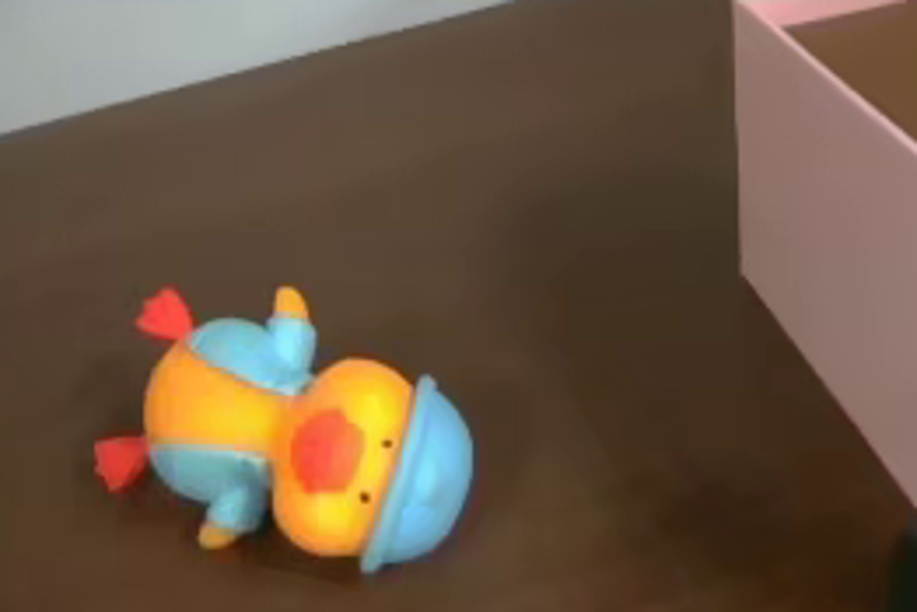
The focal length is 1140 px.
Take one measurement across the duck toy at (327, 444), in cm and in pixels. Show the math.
Physical size ≈ 9.6 cm
Edges: (149, 385), (468, 491)
Apparent size = √((468 - 149)² + (491 - 385)²) = 336 px
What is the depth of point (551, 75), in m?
0.551
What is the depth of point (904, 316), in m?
0.279
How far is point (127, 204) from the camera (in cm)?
52.1
